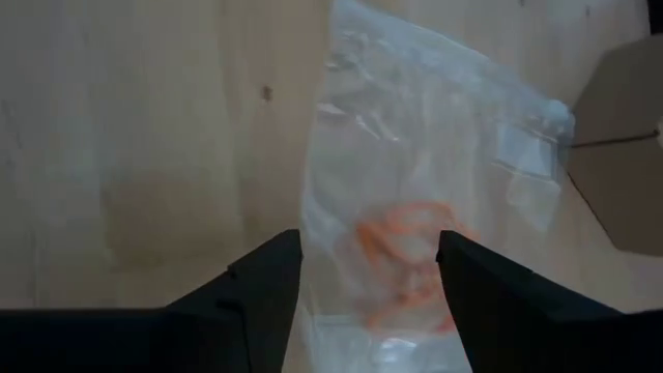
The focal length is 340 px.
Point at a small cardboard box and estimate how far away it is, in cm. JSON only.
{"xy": [615, 160], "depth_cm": 19.0}
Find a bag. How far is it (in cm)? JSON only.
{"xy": [440, 140], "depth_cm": 17.4}
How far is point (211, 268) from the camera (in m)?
0.12
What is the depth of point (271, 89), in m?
0.14
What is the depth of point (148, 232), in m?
0.12
